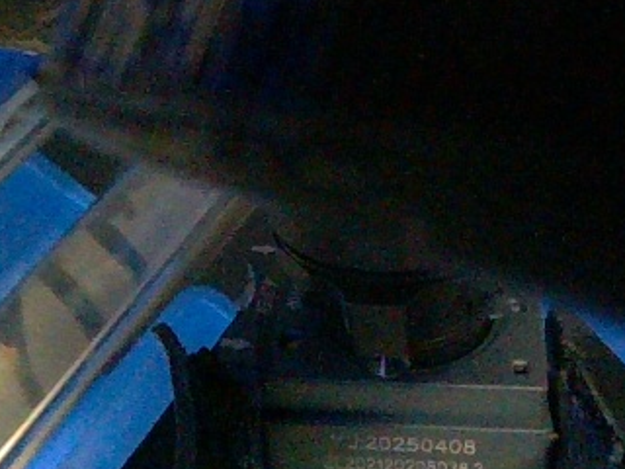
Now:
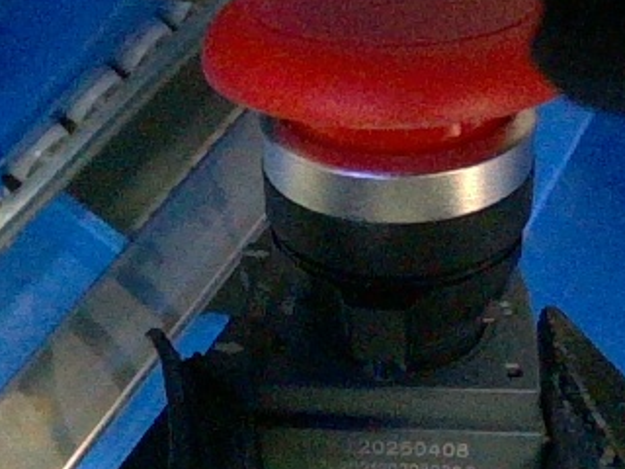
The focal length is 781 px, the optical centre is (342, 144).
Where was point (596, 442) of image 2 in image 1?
on the gripper
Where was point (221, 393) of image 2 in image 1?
on the gripper
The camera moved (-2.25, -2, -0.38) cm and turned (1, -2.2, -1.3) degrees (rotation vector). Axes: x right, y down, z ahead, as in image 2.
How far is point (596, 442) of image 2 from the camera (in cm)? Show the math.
In image 1: it moves with the camera, so can't triangulate
Depth by eye ≈ 7.4 cm
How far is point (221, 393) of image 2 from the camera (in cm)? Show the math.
In image 1: it moves with the camera, so can't triangulate
Depth by eye ≈ 7.8 cm
